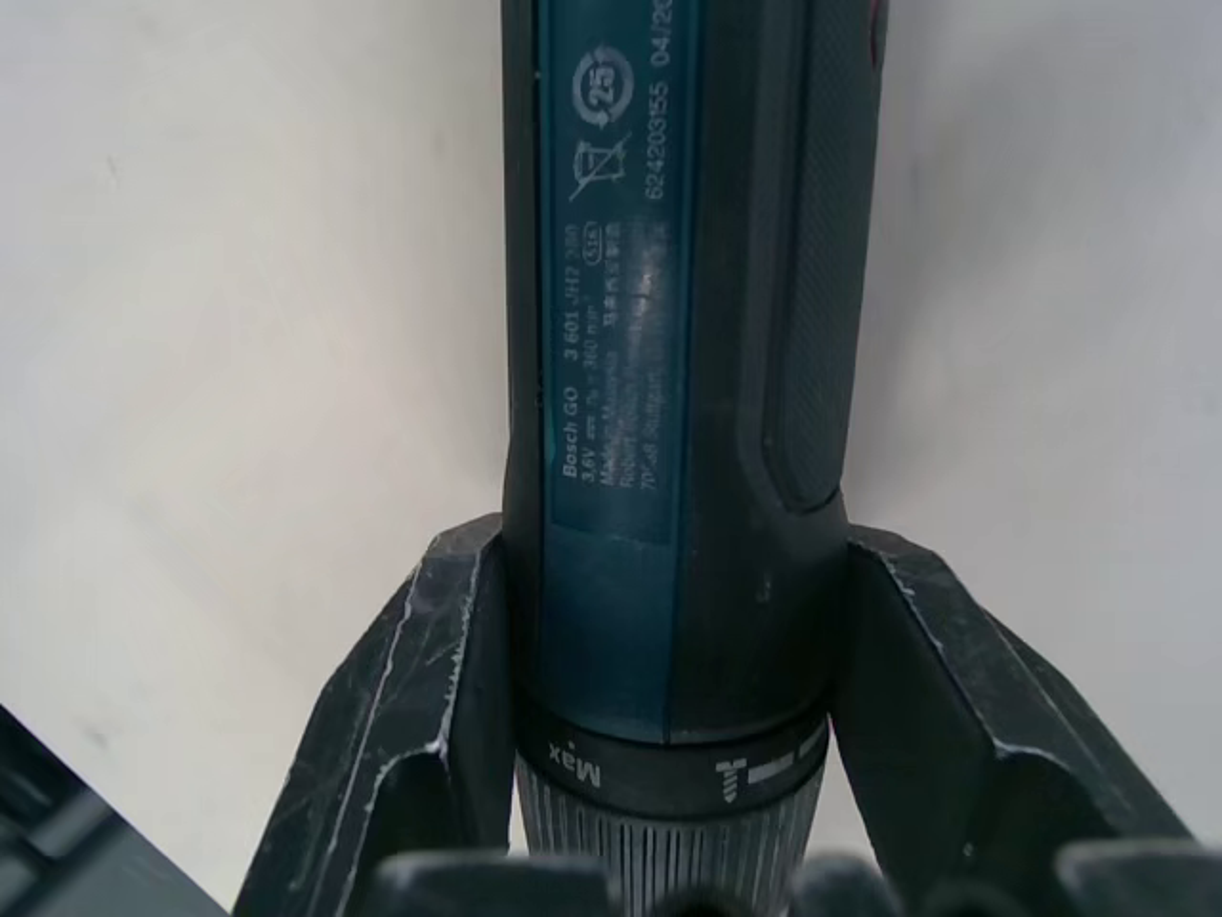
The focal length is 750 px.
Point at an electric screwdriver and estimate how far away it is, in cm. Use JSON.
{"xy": [690, 138], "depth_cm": 5.8}
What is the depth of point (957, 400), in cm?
8.6
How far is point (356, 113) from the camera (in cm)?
9.0
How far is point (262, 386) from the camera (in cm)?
10.7
